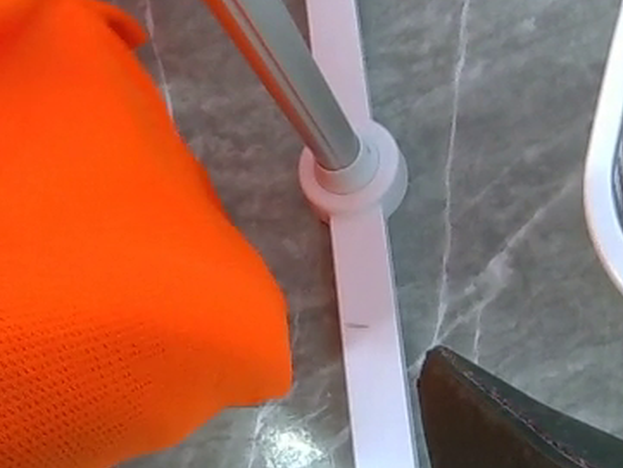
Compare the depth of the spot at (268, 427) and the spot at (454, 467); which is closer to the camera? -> The spot at (454, 467).
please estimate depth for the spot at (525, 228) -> ~0.368 metres.
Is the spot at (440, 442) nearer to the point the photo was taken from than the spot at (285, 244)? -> Yes.
